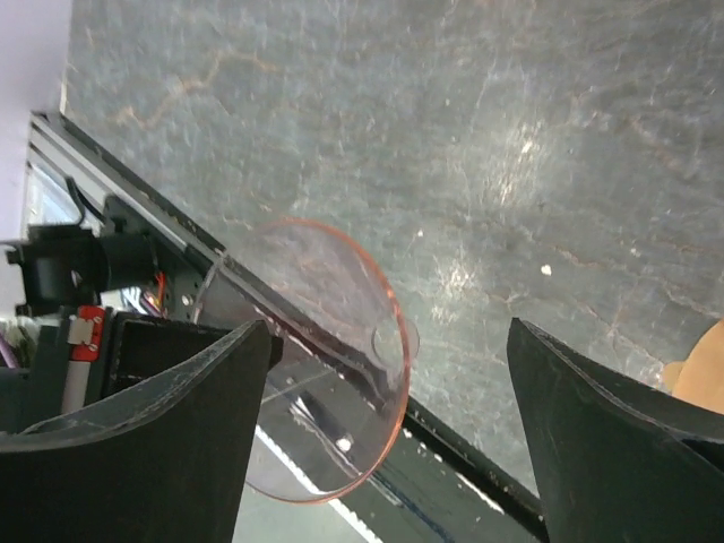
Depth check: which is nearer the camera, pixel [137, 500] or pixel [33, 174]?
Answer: Pixel [137, 500].
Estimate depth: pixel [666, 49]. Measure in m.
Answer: Roughly 0.261 m.
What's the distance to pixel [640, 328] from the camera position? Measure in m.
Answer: Roughly 0.290 m.
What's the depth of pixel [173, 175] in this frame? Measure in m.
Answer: Roughly 0.539 m.
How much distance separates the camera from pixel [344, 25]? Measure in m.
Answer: Roughly 0.382 m.
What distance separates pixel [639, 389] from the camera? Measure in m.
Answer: Roughly 0.087 m.
